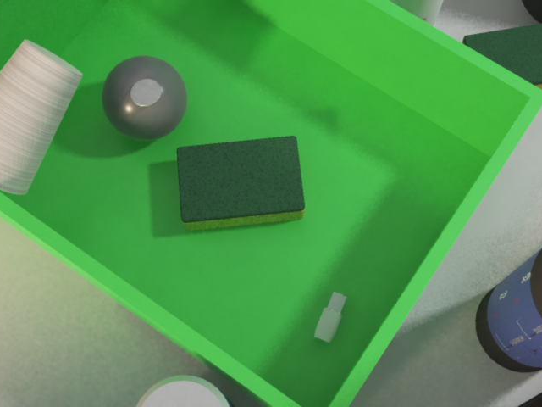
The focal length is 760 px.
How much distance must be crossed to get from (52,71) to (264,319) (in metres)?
0.255

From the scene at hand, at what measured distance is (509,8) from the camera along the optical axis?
2.352ft

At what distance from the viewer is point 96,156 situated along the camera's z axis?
26.53 inches

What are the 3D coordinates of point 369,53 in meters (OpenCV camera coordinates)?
(0.085, -0.128, 0.647)

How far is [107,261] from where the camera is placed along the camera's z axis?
64.3 centimetres

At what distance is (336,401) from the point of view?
0.489 meters

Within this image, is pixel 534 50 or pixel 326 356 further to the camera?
pixel 534 50

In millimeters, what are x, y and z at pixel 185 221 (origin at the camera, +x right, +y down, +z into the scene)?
(-70, 15, 624)

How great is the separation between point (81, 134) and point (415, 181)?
30.0 cm

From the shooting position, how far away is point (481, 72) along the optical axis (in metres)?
0.567

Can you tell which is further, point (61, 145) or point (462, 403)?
point (61, 145)

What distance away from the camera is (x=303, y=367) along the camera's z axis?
2.006 feet

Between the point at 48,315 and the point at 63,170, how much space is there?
0.416 feet

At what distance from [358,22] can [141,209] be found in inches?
9.53

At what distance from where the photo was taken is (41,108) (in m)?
0.544

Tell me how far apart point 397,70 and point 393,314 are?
0.764 ft

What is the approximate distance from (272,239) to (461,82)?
203 millimetres

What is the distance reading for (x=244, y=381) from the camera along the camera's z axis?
495mm

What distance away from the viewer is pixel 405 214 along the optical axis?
0.651 meters

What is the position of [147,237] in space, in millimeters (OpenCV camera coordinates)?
(-105, 29, 649)

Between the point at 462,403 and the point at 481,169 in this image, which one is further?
the point at 481,169
